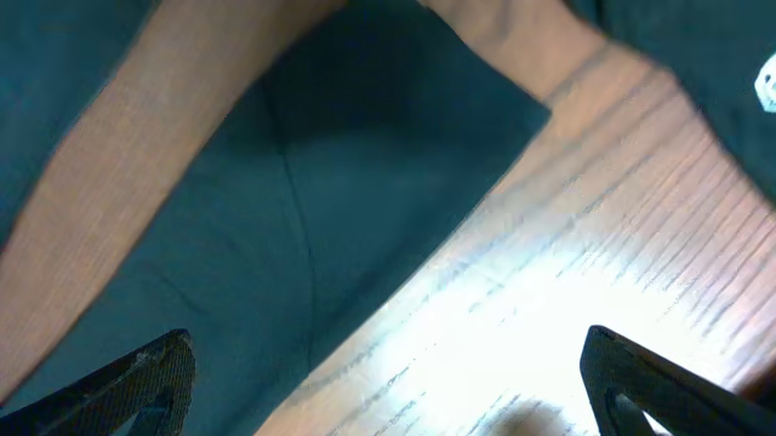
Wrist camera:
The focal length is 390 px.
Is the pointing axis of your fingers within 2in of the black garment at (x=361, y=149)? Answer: yes
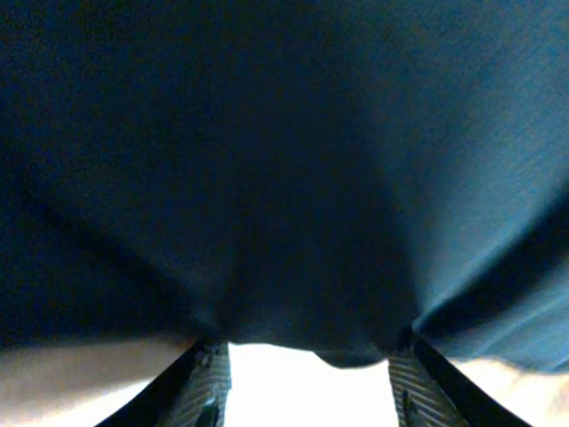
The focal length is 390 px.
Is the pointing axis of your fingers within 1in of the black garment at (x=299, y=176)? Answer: no
